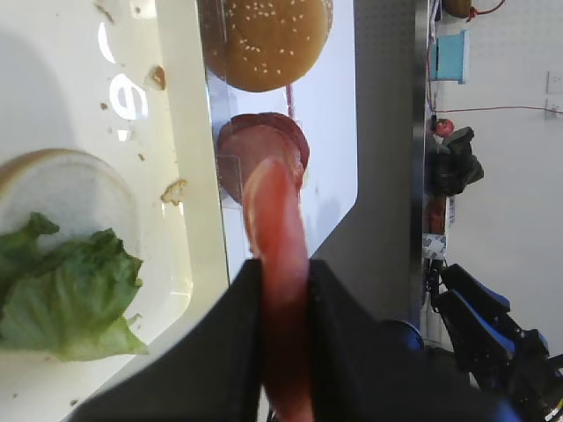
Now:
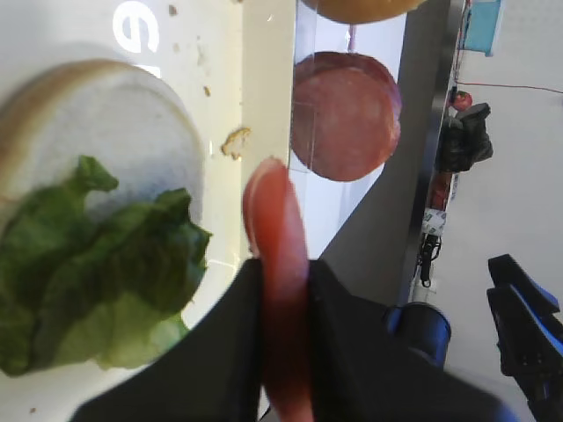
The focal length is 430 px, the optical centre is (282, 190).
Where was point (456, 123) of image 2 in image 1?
[443, 149]
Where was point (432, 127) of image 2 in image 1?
[416, 155]
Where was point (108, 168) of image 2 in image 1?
[51, 219]
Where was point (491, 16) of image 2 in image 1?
[458, 47]
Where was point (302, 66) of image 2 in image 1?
[226, 127]
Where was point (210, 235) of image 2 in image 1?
[142, 261]
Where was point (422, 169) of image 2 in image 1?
[413, 196]
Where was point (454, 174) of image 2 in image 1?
[448, 198]
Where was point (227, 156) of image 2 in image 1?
[167, 203]
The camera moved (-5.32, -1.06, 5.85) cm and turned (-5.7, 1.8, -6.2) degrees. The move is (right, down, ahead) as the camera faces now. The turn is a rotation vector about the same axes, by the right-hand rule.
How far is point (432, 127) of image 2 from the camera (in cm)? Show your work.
Match in image 1: (416, 155)
Lens distortion: small
With the camera's turn undone = (416, 155) rotated by (5.7, -1.8, 6.2) degrees = (408, 126)
Shift in x = 408 - 432 = -24 px
Pixels from centre = 408 - 282 = 126 px
Depth = (focal length · move right - pixels from centre · move ahead) / shift = (430 · (-5.32) - 126 · 5.85) / (-24) = (-2287.6 - 737.1) / (-24) = -3024.7 / (-24) = 126.0 cm
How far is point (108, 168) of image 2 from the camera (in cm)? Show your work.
Match in image 1: (51, 219)
Lens distortion: small
With the camera's turn undone = (51, 219) rotated by (5.7, -1.8, 6.2) degrees = (34, 150)
Shift in x = 34 - 108 = -74 px
Pixels from centre = 34 - 282 = -248 px
Depth = (focal length · move right - pixels from centre · move ahead) / shift = (430 · (-5.32) - (-248) · 5.85) / (-74) = (-2287.6 - (-1450.8)) / (-74) = -836.8 / (-74) = 11.3 cm
